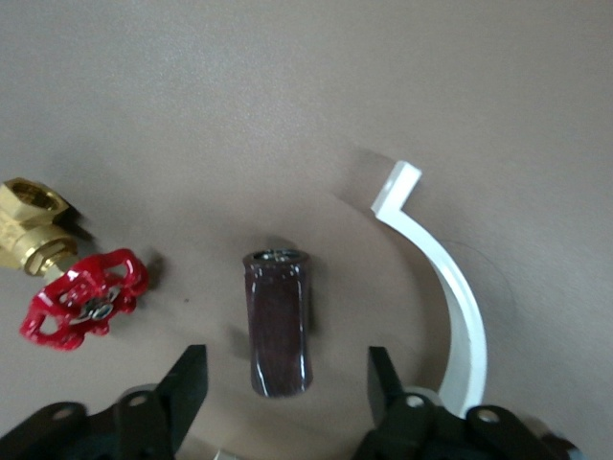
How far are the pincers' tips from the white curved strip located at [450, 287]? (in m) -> approximately 0.082 m
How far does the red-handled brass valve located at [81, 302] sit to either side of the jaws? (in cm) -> left: 7.8 cm
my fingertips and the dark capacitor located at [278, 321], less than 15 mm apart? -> no
